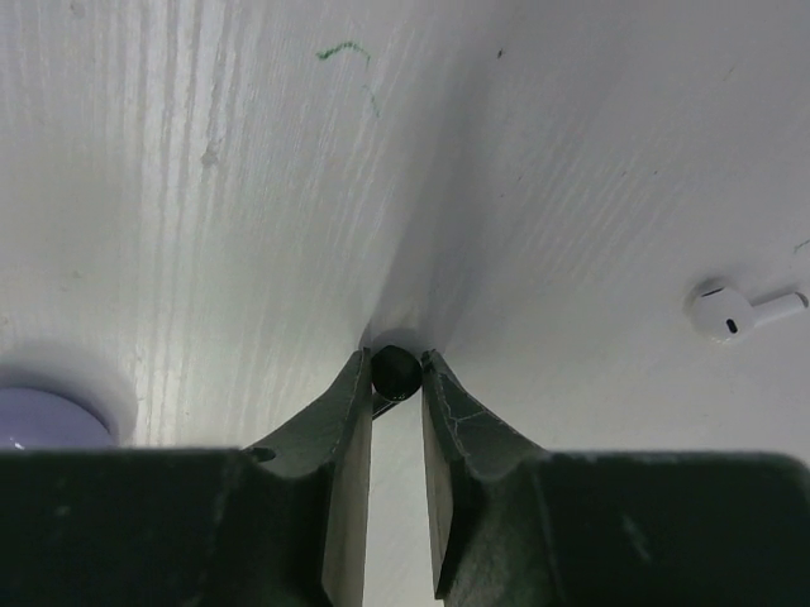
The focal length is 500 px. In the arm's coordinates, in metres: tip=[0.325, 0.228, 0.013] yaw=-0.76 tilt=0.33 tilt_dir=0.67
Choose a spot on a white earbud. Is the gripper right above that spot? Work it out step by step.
White earbud: pixel (722, 312)
Going straight down, the gripper lands at: (398, 360)
Offset right in the picture ≈ 0.090 m
Offset up in the picture ≈ 0.020 m
Picture right, in the arm's axes = (cos(yaw), sin(yaw)) = (cos(-0.76), sin(-0.76)) = (0.725, -0.689)
Picture up, in the arm's axes = (-sin(yaw), cos(yaw)) = (0.689, 0.725)
Move = offset right × picture right + offset up × picture up = 0.090 × (0.725, -0.689) + 0.020 × (0.689, 0.725) = (0.079, -0.048) m
New position = tip + move = (0.325, 0.228) + (0.079, -0.048) = (0.404, 0.180) m
Length of the move = √(0.079² + (-0.048)²) = 0.092 m
Lined up (within 0.02 m)? 0.092 ≥ 0.02, so no
